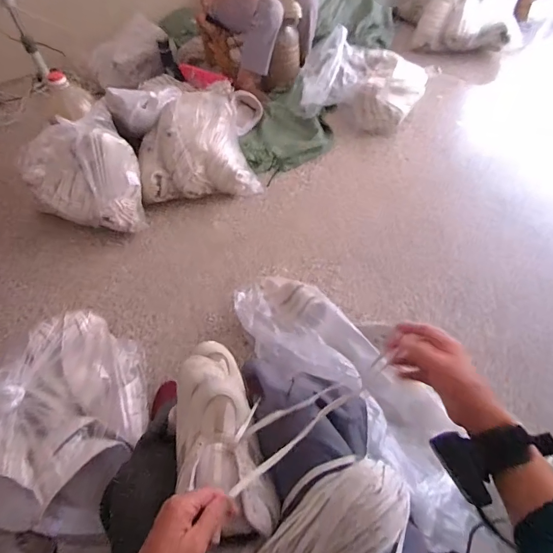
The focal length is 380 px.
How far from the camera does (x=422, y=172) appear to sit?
57.13 inches

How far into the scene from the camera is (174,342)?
114.2cm

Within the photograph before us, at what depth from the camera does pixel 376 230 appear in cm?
129.8

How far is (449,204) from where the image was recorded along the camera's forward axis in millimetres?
1358

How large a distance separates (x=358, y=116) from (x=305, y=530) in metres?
1.454

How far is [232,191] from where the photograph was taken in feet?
4.574

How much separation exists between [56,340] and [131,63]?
151.8cm

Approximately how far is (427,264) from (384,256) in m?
0.138

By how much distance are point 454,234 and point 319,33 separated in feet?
4.472

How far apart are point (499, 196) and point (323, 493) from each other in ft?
4.072

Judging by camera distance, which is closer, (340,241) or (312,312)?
(312,312)

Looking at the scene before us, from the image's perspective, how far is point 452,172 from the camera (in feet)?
4.661

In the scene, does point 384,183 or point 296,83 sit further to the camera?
point 296,83

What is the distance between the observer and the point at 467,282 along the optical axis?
1.196 m

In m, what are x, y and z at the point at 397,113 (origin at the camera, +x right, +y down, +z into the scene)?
(0.507, -0.682, 1.536)

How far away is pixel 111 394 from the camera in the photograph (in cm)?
81.2

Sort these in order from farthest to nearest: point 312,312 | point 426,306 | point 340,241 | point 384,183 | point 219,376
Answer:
point 384,183
point 340,241
point 426,306
point 312,312
point 219,376

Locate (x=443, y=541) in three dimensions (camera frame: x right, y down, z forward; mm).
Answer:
(242, 382, 589)

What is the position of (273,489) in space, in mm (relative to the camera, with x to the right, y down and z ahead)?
(-5, 286, 536)

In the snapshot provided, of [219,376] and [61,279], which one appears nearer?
[219,376]

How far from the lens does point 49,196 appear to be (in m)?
1.254

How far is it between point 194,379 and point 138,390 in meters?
0.426

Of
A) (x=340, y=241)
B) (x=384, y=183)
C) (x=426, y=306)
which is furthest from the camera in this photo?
(x=384, y=183)
